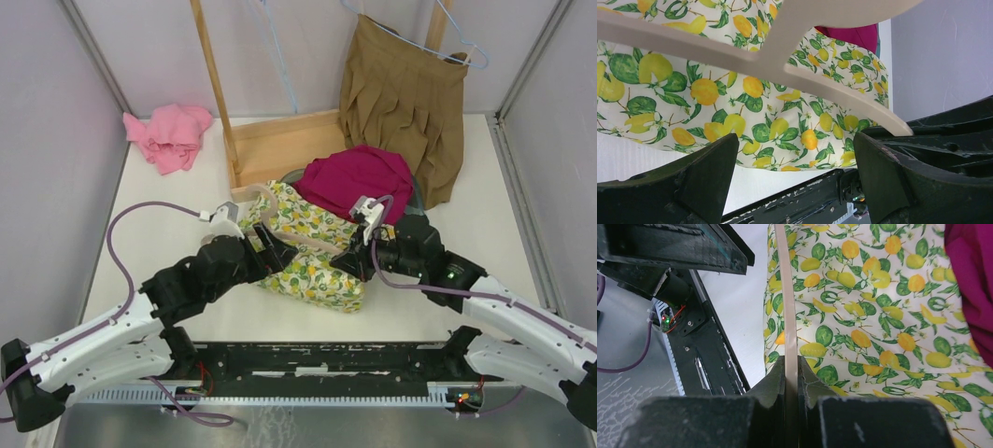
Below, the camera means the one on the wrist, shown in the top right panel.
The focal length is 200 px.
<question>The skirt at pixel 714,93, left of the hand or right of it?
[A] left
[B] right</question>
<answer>[A]</answer>
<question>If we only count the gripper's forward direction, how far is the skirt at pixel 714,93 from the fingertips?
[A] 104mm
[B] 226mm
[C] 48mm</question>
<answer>[C]</answer>
